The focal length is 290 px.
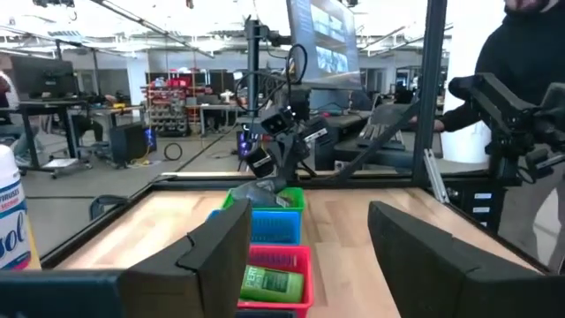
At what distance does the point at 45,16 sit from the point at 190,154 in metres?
2.758

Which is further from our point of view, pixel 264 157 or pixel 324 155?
pixel 324 155

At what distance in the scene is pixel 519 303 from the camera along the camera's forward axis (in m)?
0.046

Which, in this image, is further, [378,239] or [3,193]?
[3,193]

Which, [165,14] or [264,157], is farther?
[165,14]

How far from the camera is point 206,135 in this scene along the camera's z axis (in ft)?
13.192

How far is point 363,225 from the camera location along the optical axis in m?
0.441

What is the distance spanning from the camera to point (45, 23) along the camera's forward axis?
12.308 feet

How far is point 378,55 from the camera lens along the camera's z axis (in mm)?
3540

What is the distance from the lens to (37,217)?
195.9cm

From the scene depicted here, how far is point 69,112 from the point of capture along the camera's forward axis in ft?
10.343

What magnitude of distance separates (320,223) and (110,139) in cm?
341.0

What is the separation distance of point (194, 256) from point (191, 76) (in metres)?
4.196

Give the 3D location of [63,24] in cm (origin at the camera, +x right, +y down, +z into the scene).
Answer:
(-294.9, -182.7, 375.8)

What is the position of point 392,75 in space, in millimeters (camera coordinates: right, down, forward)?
(1355, -1086, 3588)

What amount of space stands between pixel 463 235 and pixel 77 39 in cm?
494.8

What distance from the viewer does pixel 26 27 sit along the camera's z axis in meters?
3.759
